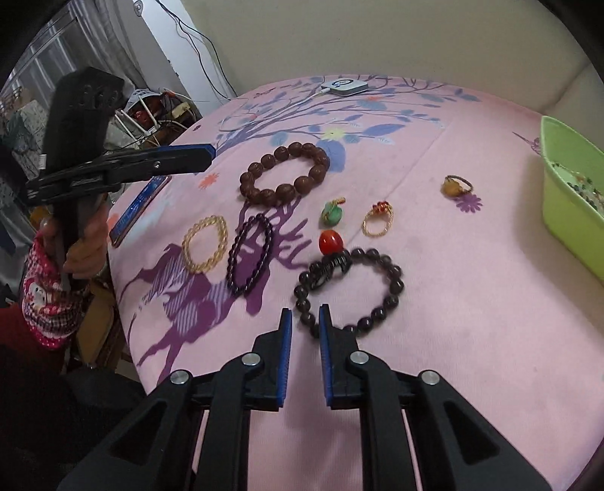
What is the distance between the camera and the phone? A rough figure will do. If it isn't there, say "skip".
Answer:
324 millimeters
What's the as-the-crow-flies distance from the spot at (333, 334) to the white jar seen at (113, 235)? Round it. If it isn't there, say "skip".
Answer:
skip
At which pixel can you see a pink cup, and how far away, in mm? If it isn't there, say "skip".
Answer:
skip
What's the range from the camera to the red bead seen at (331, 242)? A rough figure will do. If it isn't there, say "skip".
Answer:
140 millimeters
